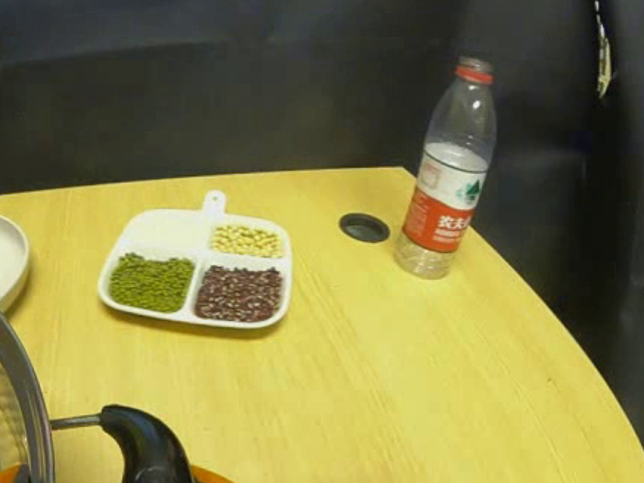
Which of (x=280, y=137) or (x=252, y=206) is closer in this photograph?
(x=252, y=206)

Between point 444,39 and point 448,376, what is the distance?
533 millimetres

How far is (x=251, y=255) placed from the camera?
44.8 cm

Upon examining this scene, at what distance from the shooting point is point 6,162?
49.4 cm

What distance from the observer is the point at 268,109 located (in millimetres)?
609

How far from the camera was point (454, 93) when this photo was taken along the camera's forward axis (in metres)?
0.41

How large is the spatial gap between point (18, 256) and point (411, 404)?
0.38 meters

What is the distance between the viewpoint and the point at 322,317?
16.19 inches

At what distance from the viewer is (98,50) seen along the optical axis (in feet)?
1.55

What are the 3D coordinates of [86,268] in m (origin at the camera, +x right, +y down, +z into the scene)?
(-0.222, 0.029, 0.407)

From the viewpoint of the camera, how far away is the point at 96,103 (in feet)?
1.67

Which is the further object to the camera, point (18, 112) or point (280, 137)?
point (280, 137)

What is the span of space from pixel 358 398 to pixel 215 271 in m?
0.18

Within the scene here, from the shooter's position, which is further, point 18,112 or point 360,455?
point 18,112

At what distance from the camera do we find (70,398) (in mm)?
282

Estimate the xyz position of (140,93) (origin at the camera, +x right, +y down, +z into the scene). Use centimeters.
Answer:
(-20.6, -21.0, 52.6)

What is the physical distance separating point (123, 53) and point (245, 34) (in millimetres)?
154

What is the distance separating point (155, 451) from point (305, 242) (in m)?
0.41

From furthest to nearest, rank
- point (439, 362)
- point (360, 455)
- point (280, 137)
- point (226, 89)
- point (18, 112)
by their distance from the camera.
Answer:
point (280, 137) → point (226, 89) → point (18, 112) → point (439, 362) → point (360, 455)

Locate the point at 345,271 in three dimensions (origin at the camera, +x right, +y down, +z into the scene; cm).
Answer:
(2.4, 3.3, 47.5)

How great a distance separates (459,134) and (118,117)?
0.40 meters

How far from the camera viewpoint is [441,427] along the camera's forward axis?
0.33 metres

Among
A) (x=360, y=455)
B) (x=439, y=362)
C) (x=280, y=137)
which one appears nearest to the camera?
(x=360, y=455)
